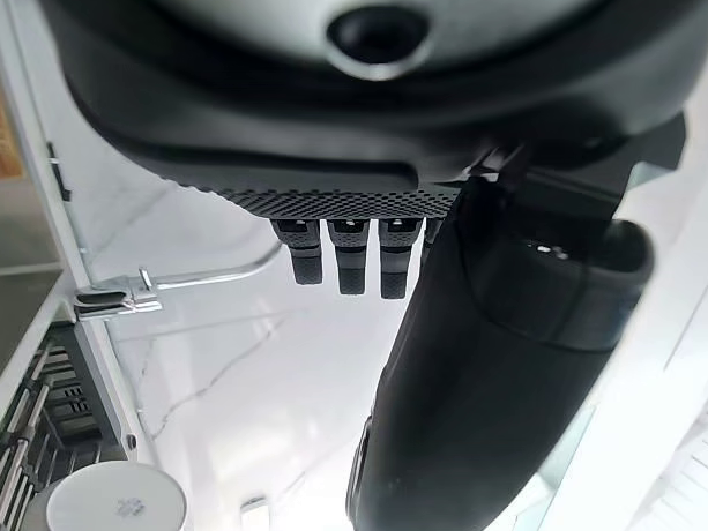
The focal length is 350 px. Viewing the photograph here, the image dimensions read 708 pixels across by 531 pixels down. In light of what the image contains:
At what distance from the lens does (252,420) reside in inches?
33.36

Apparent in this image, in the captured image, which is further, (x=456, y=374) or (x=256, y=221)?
(x=256, y=221)

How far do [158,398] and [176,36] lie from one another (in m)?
0.81

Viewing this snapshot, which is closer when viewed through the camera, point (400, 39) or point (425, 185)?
point (400, 39)

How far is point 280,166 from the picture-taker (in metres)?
0.07

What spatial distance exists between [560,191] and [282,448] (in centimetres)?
104.2

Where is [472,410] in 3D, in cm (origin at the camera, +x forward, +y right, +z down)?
(6.4, 2.2, 2.7)

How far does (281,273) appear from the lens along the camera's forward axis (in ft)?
2.41

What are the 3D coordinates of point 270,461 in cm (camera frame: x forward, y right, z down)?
(93.4, -22.3, 52.7)

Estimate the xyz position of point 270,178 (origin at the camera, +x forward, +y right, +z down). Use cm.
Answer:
(7.2, -1.6, -1.7)

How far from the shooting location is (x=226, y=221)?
642 mm

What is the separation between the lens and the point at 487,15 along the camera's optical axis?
4.4cm

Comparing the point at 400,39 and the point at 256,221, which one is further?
the point at 256,221

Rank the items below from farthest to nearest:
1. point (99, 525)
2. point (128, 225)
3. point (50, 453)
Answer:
point (128, 225) > point (50, 453) > point (99, 525)

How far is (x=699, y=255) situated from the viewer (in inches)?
37.32

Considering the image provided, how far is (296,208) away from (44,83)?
0.56m

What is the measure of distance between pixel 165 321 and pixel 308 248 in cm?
60.0

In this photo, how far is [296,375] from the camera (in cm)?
86.0

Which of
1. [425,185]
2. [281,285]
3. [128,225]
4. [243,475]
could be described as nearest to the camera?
[425,185]

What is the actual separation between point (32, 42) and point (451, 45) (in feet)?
2.04

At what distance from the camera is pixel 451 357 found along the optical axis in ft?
0.21

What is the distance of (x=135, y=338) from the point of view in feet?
2.12

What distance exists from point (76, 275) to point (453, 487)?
543 mm
